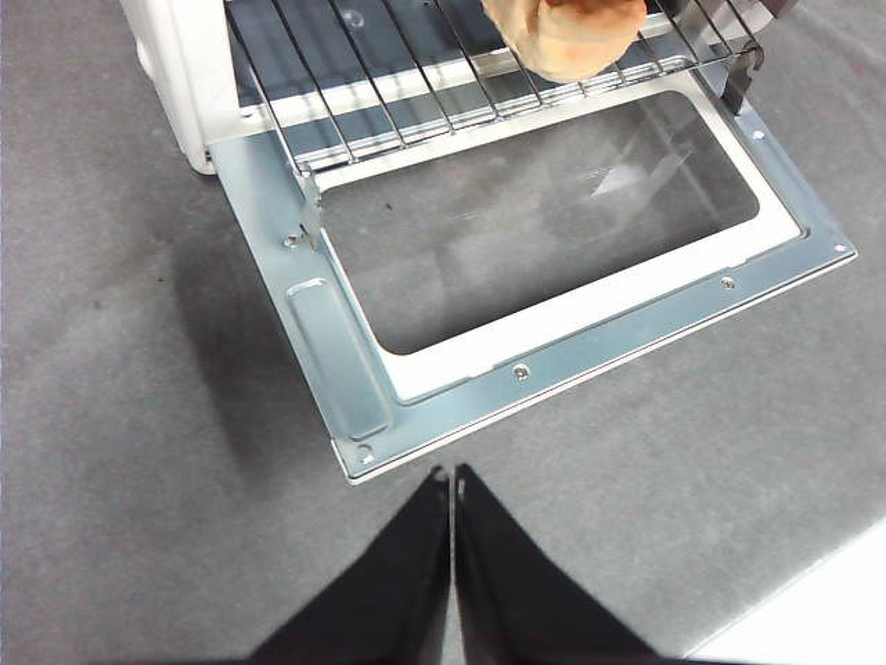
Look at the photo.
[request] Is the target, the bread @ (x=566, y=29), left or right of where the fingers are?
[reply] Right
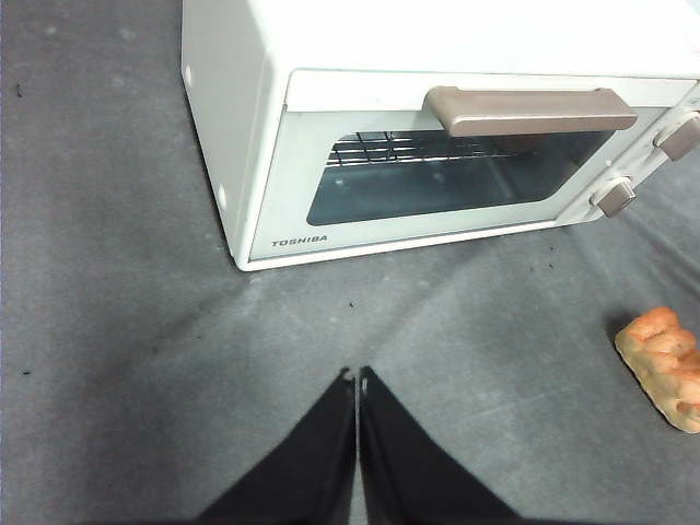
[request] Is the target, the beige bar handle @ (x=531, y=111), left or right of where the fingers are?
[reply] Right
